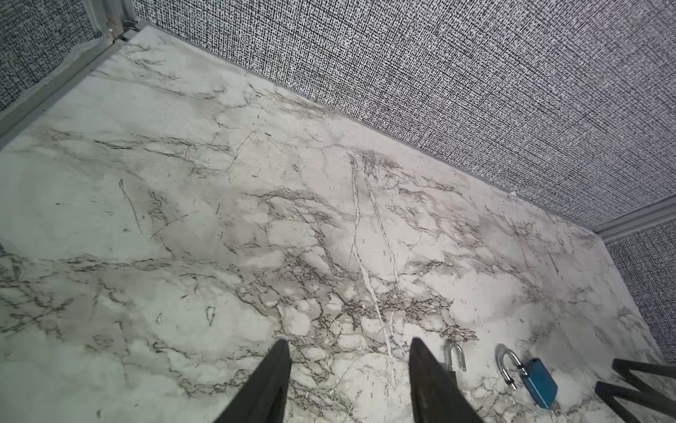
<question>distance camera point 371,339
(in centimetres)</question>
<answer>27.1 centimetres</answer>
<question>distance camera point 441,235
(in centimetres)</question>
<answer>39.9 centimetres</answer>
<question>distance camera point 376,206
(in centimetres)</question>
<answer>36.8 centimetres</answer>
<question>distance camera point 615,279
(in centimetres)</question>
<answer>58.9 centimetres</answer>
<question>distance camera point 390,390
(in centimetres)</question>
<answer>25.5 centimetres</answer>
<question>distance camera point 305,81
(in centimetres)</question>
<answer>42.9 centimetres</answer>
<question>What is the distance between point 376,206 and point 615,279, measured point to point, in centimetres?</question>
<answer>68.0 centimetres</answer>
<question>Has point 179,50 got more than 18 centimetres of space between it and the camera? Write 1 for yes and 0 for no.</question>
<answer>1</answer>
